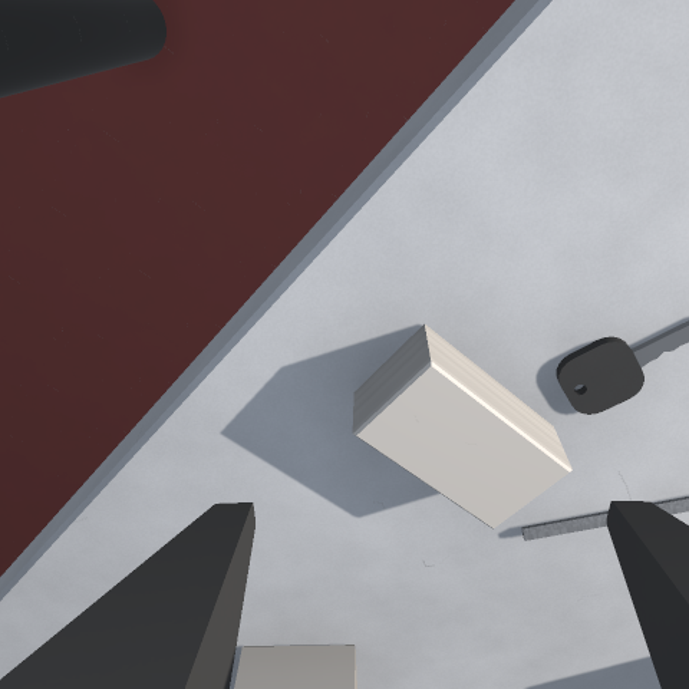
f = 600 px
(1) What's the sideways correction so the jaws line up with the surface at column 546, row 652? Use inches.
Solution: 2.6 inches to the right
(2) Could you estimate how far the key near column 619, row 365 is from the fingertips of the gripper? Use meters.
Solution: 0.105 meters
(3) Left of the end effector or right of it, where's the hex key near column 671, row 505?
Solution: Right
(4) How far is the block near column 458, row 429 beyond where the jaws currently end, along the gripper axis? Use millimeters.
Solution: 61 millimeters
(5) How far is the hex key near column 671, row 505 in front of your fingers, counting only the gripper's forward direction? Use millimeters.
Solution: 81 millimeters
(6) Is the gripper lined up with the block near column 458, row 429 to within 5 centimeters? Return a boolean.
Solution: True
